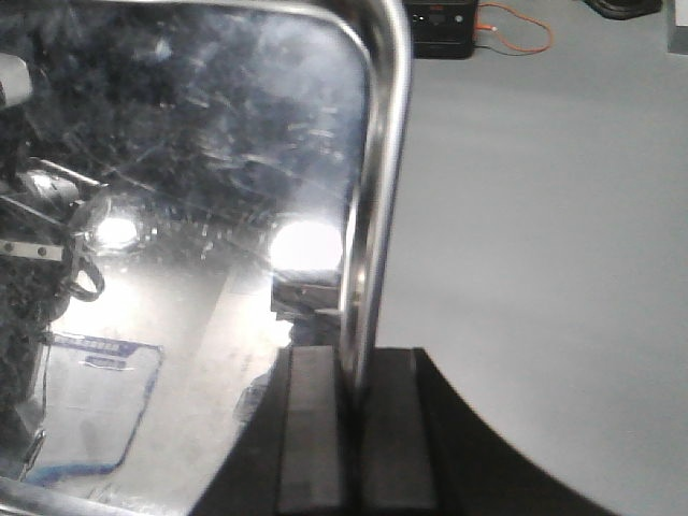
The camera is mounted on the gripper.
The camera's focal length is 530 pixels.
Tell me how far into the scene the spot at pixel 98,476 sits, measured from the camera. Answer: ~18.1 centimetres
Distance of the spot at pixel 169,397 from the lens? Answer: ~19.5 centimetres
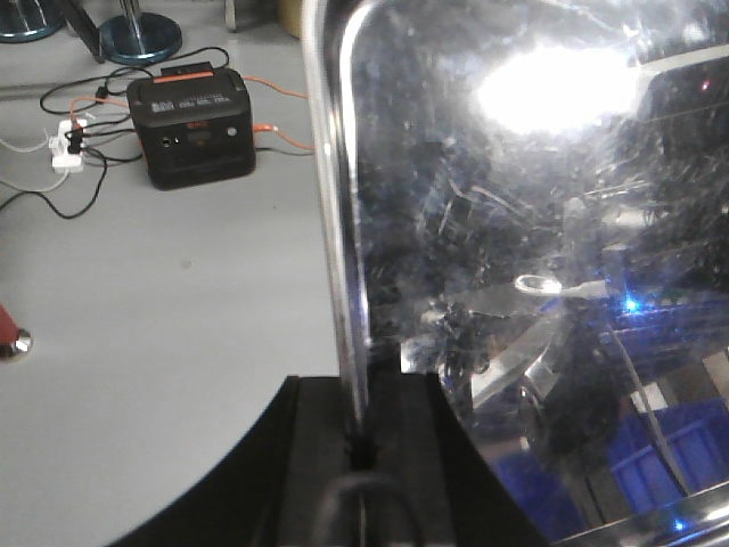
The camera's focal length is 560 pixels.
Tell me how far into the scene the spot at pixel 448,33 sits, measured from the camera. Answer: ~13.1 centimetres
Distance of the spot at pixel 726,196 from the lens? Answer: ~17.4 centimetres
